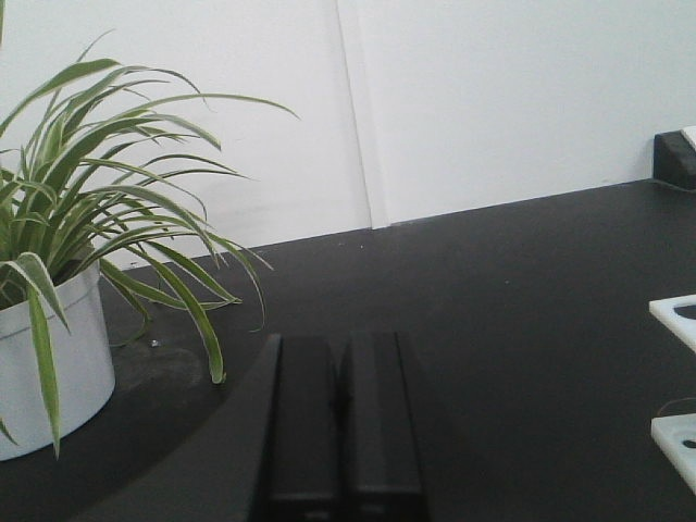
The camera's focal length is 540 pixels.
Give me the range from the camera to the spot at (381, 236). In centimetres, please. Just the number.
78.9
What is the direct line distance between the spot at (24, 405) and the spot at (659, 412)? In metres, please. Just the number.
0.459
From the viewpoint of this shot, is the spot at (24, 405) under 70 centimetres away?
Yep
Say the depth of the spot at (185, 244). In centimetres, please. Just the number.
84.1
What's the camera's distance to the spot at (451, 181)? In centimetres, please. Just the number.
82.9
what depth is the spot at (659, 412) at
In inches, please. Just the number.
14.2
